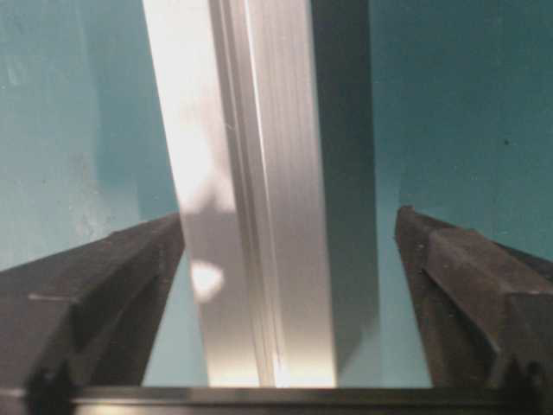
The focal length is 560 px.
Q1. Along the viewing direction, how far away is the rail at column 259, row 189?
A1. Relative to the camera, the rail at column 259, row 189 sits at a depth of 11.4 cm.

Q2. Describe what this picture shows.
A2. A silvery metal bar with a groove along it runs over a blue-green surface, with a dark gripper finger on each side at the bottom.

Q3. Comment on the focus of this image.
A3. Somewhat soft and blurry

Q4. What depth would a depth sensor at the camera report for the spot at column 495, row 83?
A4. The z-distance from the camera to the spot at column 495, row 83 is 15.5 cm.

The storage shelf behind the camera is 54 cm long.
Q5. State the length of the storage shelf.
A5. 54 cm

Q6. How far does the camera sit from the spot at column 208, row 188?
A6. The distance between the lens and the spot at column 208, row 188 is 11.2 cm.

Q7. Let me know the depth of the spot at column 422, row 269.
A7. The photo places the spot at column 422, row 269 at a depth of 13.3 cm.

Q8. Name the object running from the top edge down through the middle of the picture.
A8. A grooved silver metal bar

